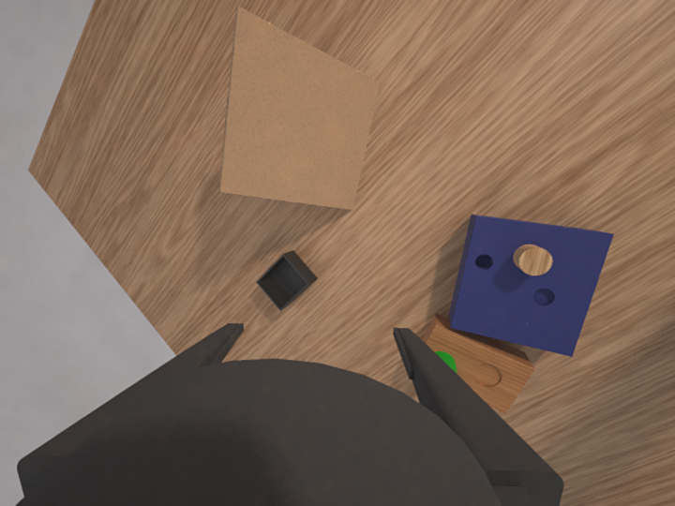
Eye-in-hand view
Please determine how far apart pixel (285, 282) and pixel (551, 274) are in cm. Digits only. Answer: 33.6
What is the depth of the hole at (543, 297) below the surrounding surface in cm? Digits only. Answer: 0.6
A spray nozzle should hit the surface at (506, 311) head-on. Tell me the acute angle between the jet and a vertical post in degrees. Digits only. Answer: 0
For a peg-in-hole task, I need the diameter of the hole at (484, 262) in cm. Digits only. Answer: 1.7
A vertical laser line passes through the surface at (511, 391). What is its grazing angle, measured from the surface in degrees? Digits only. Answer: 90
